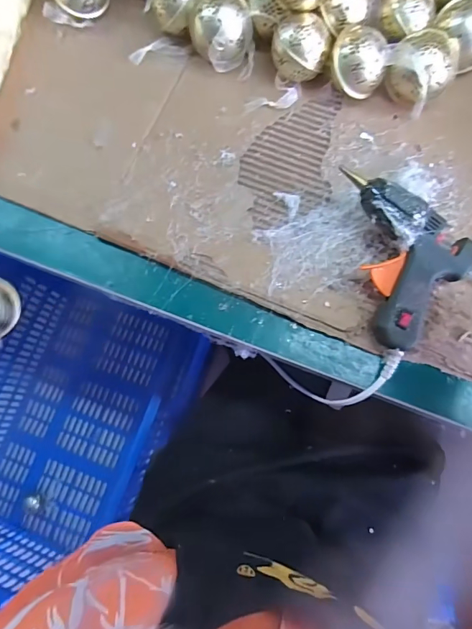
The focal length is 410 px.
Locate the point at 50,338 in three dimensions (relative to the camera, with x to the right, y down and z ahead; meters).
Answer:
(-0.508, 0.065, 1.117)

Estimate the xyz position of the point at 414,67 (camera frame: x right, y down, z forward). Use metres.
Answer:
(0.157, -0.216, 0.363)

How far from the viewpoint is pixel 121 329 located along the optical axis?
112.1cm

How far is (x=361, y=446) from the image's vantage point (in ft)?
1.702

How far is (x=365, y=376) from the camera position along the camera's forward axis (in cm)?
35.6

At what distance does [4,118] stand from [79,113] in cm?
7.6

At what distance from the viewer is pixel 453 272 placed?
344mm

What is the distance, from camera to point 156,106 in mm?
428

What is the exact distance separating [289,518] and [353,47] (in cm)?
47.7

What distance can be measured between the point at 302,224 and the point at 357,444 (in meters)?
0.298

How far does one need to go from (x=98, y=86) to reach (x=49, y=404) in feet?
2.898

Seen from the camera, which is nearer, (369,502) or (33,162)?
(33,162)

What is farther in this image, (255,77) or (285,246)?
(255,77)

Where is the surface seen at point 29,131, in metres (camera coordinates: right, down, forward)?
(-0.215, -0.191, 0.426)

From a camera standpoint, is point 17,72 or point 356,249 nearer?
point 356,249

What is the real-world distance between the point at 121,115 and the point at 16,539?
98.8 cm

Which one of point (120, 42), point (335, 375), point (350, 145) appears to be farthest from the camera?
point (120, 42)

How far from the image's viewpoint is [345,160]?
398mm

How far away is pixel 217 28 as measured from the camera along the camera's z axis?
39.1 centimetres

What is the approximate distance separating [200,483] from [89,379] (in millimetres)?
743

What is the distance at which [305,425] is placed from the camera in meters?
0.527

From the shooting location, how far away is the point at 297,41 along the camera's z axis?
1.234 ft

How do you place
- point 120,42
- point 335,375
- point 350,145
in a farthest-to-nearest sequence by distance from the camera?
1. point 120,42
2. point 350,145
3. point 335,375
